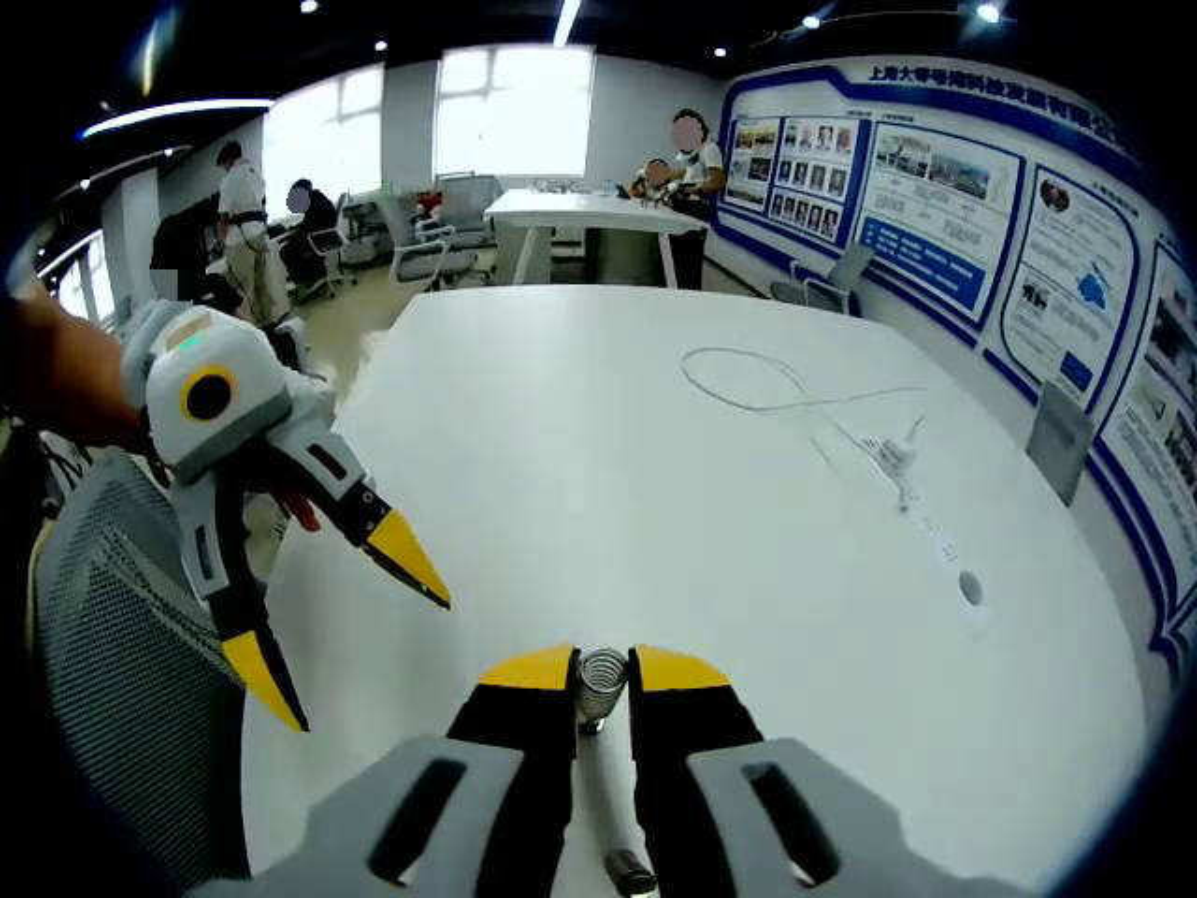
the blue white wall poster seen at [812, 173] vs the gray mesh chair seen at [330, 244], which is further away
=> the gray mesh chair
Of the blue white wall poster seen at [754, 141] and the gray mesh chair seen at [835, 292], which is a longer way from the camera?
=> the blue white wall poster
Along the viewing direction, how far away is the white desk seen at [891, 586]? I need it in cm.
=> around 25.1 cm
